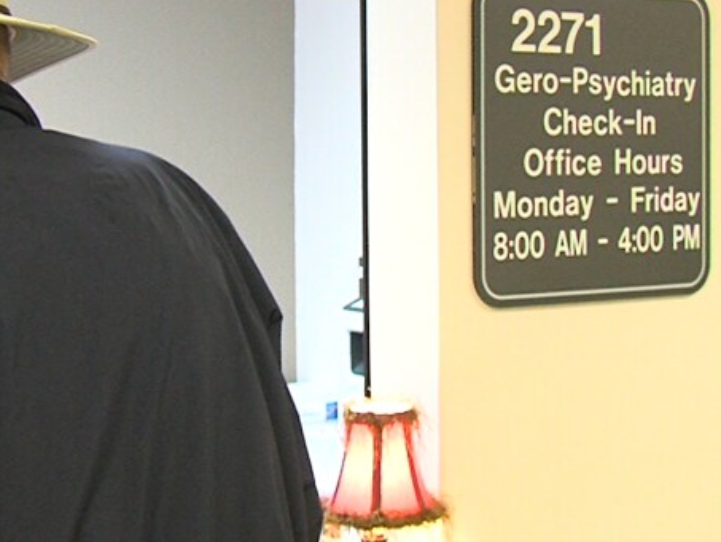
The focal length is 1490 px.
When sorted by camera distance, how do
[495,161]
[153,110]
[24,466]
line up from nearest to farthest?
[24,466]
[495,161]
[153,110]

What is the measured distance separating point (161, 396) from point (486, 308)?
0.91 m

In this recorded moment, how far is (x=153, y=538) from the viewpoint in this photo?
1331 mm

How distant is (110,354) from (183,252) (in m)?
0.13

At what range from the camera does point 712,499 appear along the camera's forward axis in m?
2.41

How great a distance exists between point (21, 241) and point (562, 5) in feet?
3.79

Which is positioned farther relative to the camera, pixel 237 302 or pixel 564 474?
pixel 564 474

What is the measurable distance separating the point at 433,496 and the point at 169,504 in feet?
2.70

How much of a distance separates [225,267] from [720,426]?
1194 mm

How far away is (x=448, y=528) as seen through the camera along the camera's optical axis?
7.03 feet

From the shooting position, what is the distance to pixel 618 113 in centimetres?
226

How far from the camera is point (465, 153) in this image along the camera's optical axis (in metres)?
2.14

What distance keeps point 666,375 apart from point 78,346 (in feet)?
4.20

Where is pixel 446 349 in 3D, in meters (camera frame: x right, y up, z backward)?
(0.12, -0.11, -2.14)

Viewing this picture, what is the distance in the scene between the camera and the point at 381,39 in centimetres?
223

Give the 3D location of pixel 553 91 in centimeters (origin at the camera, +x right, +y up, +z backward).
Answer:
(29, 27, -221)

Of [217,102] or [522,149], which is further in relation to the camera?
[217,102]

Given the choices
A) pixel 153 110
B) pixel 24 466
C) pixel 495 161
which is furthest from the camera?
pixel 153 110

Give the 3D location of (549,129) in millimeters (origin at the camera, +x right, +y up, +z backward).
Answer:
(281, 209, -2205)

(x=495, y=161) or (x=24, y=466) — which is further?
(x=495, y=161)

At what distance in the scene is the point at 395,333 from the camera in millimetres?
2221

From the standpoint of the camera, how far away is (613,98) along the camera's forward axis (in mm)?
2259

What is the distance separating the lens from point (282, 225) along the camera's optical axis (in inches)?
172
